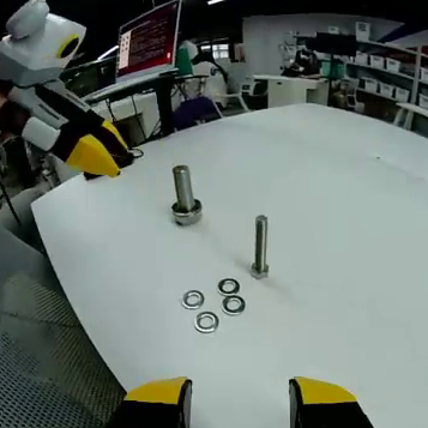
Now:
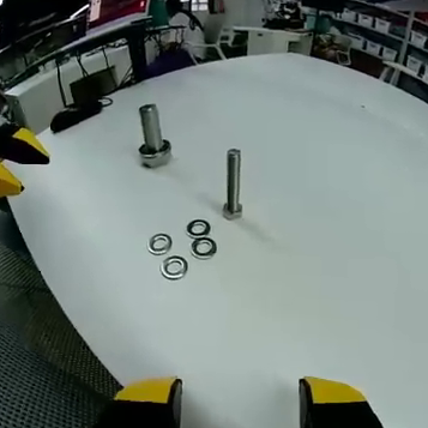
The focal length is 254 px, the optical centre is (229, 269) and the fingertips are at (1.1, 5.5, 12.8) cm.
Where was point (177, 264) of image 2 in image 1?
[209, 319]
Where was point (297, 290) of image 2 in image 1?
[318, 343]
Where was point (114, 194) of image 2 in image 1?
[148, 249]
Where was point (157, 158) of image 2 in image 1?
[189, 217]
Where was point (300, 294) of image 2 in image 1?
[320, 346]
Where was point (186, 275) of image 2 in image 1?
[217, 329]
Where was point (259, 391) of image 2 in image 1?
[266, 417]
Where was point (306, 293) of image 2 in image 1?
[326, 345]
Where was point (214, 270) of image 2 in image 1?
[243, 325]
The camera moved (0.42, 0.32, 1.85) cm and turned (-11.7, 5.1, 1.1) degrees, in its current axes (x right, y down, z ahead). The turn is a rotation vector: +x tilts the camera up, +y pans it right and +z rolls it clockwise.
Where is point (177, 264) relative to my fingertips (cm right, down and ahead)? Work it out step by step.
Same point in image 1: (209, 319)
Lens distortion: small
Corrected for the turn = (209, 319) rotated by (11.7, -5.1, -1.1) degrees = (187, 267)
Shift in x = 187 - 177 = 10 px
Pixels from centre = 187 - 229 = -42 px
Depth = (focal length · move right - pixels from centre · move ahead) / shift = (254 · 0.42 - (-42) · 1.85) / 10 = (106.68 - (-77.7)) / 10 = 184.38 / 10 = 18.4 cm
Right of the camera = (x - centre x) · depth / focal length = (177 - 229) · 18.4 / 254 = -3.8 cm
Down from the camera = (y - centre y) · depth / focal length = (264 - 269) · 18.4 / 254 = -0.4 cm
Offset = (right, down, depth) - fingertips = (-3.8, -0.4, 18.4) - (1.1, 5.5, 12.8) = (-4.9, -5.9, 5.6) cm
Between the fingers? no
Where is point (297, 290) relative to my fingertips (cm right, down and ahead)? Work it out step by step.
Same point in image 1: (318, 343)
Lens distortion: too large to triangulate
Depth by eye ≈ 17.1 cm
Right of the camera ≈ 4.8 cm
Down from the camera ≈ 1.5 cm
Offset = (right, down, depth) - fingertips = (4.8, 1.5, 17.1) - (1.1, 5.5, 12.8) = (3.7, -4.0, 4.3) cm
Between the fingers? no
